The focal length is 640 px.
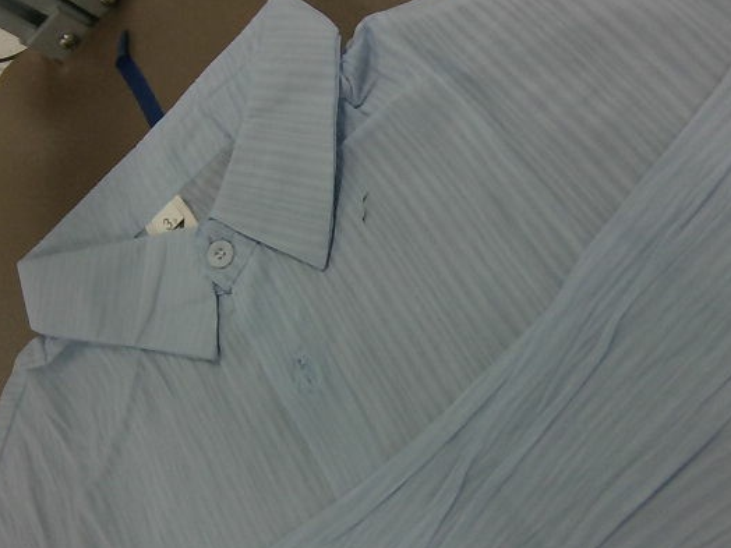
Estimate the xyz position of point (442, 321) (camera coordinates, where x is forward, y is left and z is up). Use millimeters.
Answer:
(244, -29, -18)

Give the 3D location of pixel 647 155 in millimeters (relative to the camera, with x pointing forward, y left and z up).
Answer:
(220, -97, 41)

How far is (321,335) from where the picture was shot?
0.873 feet

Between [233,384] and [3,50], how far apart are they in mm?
462

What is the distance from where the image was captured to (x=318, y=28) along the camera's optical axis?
27.1 centimetres

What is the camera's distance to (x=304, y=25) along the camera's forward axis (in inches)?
10.81

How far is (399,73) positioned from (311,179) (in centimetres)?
5.7

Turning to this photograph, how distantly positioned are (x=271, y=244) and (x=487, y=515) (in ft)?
0.46

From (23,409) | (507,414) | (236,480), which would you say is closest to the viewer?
(507,414)

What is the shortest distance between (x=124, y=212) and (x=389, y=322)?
0.511ft

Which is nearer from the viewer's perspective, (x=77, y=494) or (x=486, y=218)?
(x=486, y=218)

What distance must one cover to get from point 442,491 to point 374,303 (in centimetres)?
7.6

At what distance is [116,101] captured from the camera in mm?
339

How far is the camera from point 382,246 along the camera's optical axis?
260 mm

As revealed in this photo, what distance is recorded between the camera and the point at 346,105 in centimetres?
27.1

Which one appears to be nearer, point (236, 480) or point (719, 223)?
point (719, 223)

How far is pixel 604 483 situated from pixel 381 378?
87 mm

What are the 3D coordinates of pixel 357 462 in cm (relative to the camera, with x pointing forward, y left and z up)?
(25.1, 0.3, -7.3)

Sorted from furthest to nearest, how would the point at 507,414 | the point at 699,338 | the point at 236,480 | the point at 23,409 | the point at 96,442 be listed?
the point at 23,409 → the point at 96,442 → the point at 236,480 → the point at 507,414 → the point at 699,338

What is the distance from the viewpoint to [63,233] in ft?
1.11

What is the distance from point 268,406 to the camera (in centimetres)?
27.2

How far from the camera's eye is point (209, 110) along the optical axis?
0.31 m
